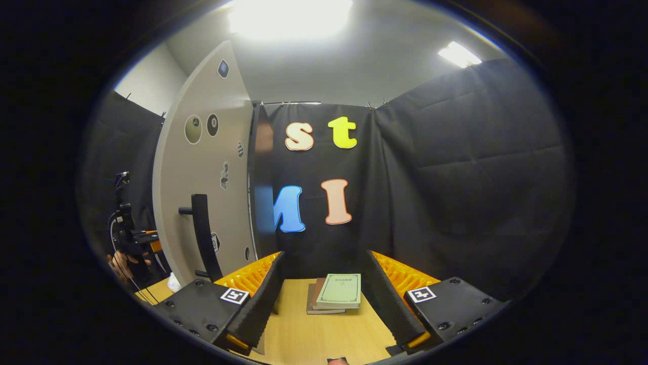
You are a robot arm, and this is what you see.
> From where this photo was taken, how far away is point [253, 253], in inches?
15.9 in
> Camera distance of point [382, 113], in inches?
42.8 in
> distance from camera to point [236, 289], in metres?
0.065 m
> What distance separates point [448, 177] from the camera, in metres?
0.608 m
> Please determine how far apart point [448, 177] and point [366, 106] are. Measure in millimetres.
978 mm
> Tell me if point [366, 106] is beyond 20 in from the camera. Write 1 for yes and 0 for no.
1
